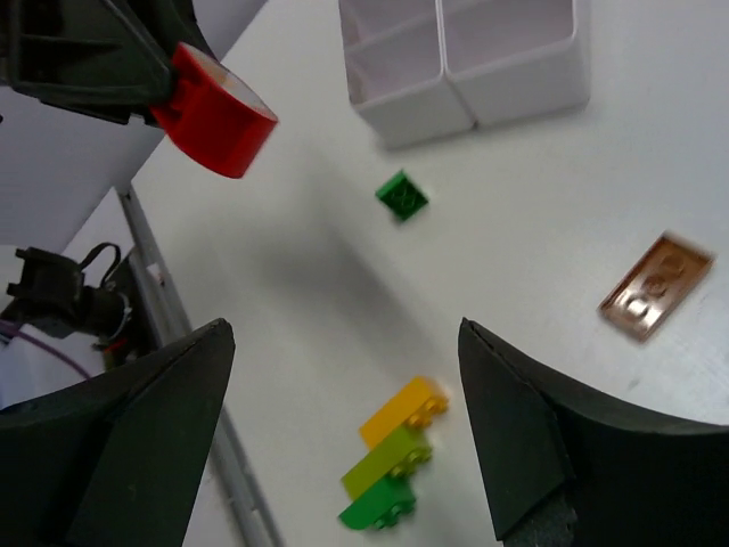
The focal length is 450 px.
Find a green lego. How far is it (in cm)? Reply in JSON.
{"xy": [388, 500], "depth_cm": 30.4}
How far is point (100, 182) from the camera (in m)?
0.787
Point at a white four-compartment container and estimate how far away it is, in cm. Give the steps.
Position in the image: (490, 42)
Endpoints: (346, 73), (589, 73)
Span in the image = 589 - 346 = 243 px
Real span: about 20.1 cm
Depth = focal length * real span / span in the image = 450 * 20.1 / 243 = 37.2 cm
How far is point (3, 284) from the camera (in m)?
0.475
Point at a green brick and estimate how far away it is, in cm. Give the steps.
Position in the image: (403, 449)
Endpoints: (350, 497), (423, 434)
Span in the image = sqrt((423 - 350)^2 + (497 - 434)^2) = 96 px
Real span: about 6.9 cm
Depth = focal length * real span / span in the image = 450 * 6.9 / 96 = 32.3 cm
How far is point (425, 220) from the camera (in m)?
0.402
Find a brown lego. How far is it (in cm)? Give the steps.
Position in the image: (669, 270)
Endpoints: (619, 328), (691, 246)
Span in the image = sqrt((691 - 619)^2 + (328 - 246)^2) = 109 px
Real span: about 6.6 cm
Depth = focal length * real span / span in the image = 450 * 6.6 / 109 = 27.2 cm
